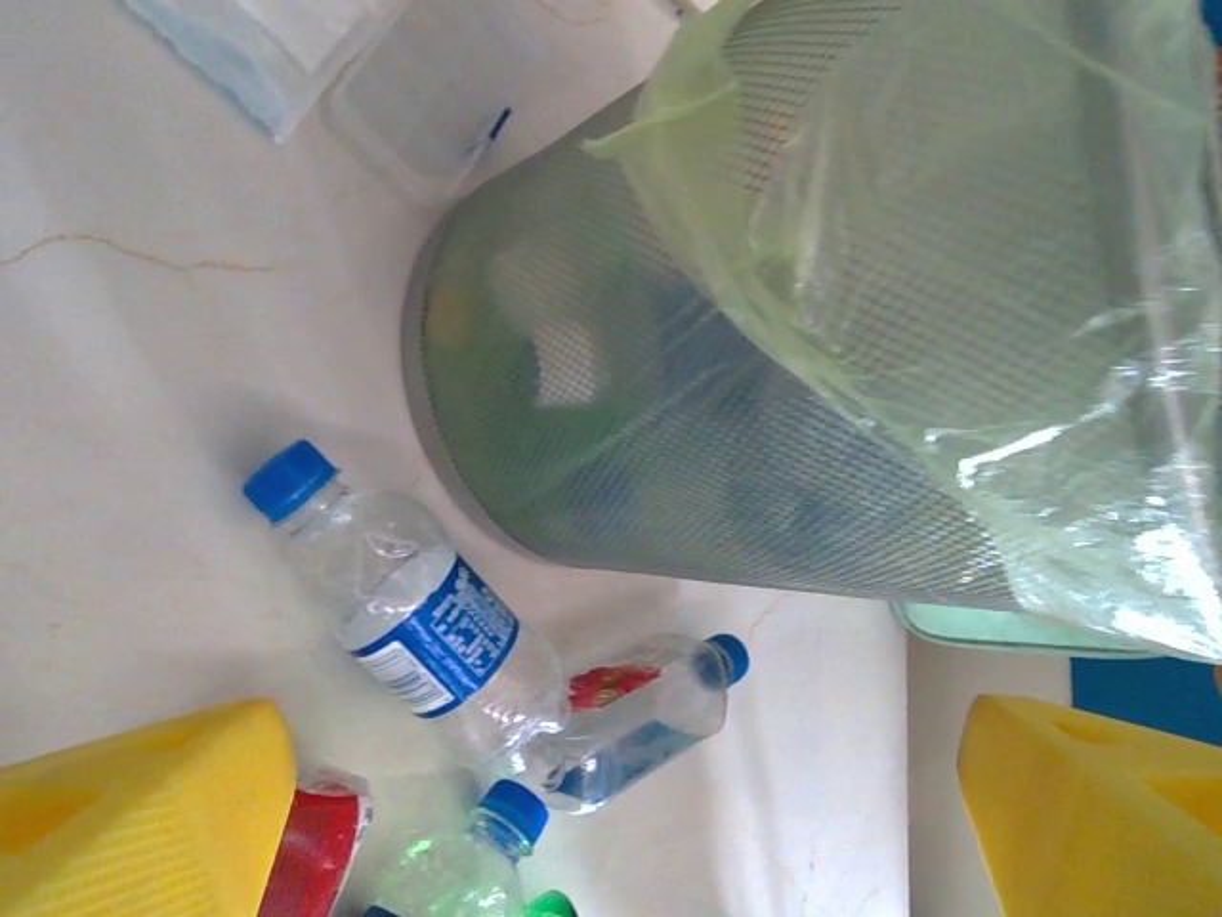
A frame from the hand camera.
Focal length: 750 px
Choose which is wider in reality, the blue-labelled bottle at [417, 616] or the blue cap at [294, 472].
the blue-labelled bottle
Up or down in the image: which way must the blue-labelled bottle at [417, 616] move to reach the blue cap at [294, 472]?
up
